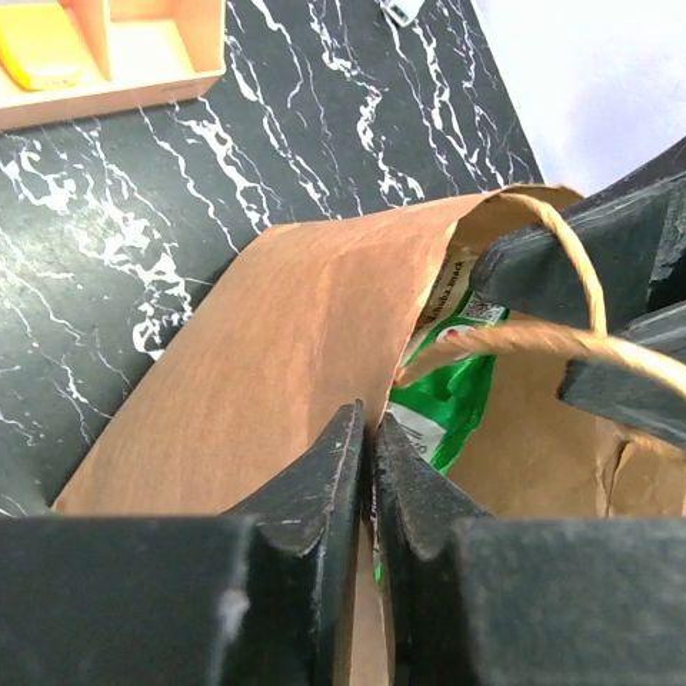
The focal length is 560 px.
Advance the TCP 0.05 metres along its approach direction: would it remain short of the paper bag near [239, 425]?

No

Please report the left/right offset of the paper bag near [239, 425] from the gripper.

47 millimetres left

